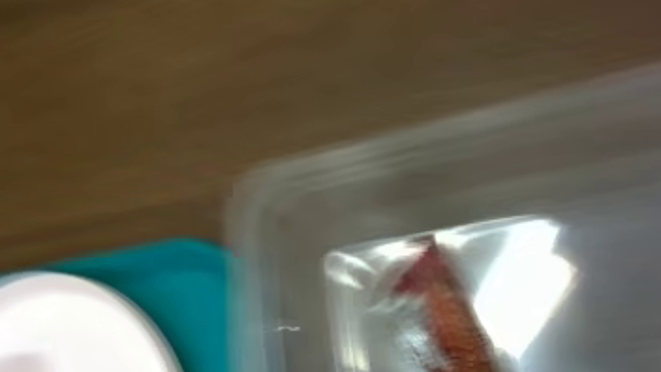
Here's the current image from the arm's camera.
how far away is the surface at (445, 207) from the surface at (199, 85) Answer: The distance of the surface at (199, 85) from the surface at (445, 207) is about 14.7 cm.
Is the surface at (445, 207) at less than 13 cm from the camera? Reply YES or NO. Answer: NO
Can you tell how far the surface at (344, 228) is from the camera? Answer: The range from the camera to the surface at (344, 228) is 29.1 cm.
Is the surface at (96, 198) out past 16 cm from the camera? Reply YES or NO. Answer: YES
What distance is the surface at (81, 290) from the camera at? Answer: The surface at (81, 290) appears at a camera distance of 29.3 cm.
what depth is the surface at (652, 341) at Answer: The range from the camera to the surface at (652, 341) is 26.0 cm.
